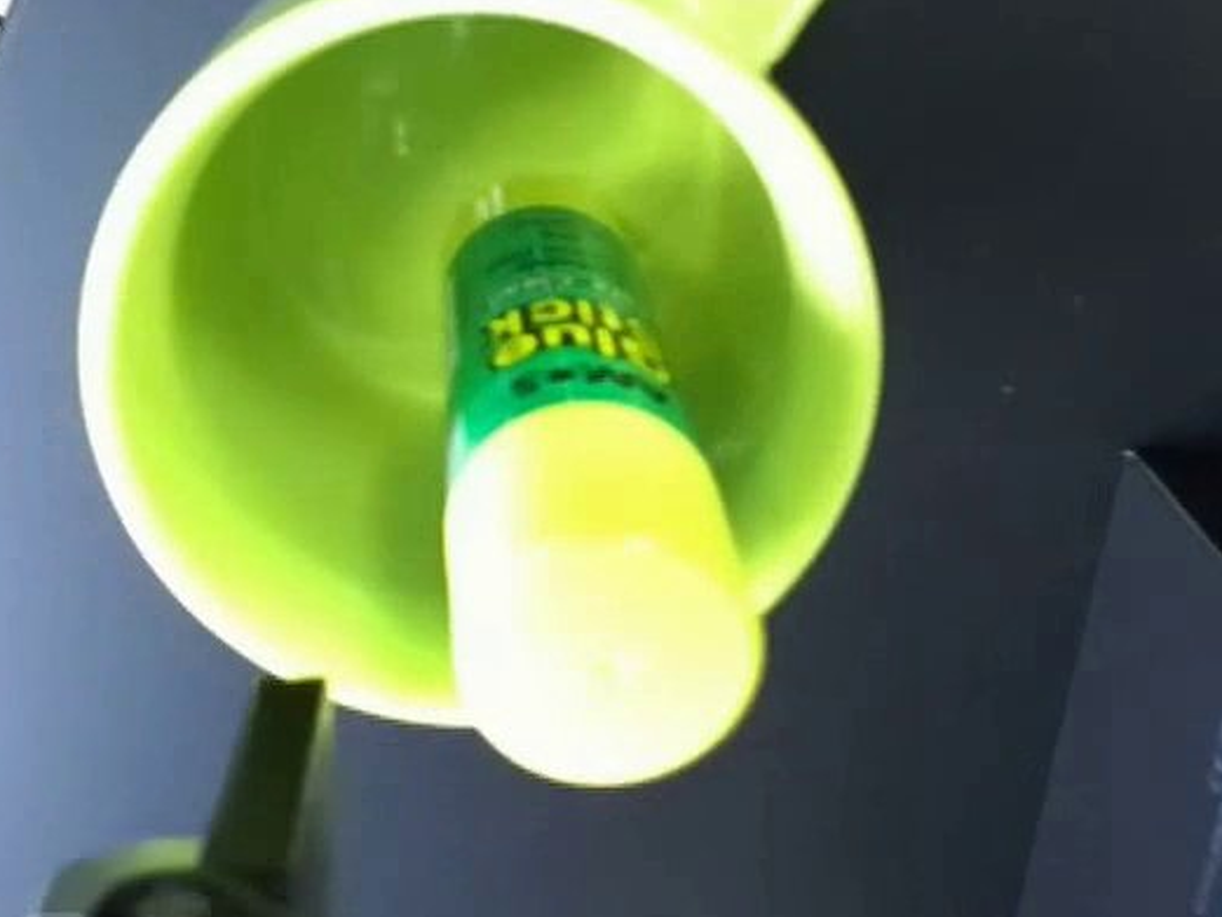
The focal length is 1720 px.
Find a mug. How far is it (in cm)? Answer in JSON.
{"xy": [500, 55], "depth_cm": 25.1}
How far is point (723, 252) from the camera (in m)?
0.247
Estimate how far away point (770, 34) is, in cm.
18.3
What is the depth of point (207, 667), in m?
0.311
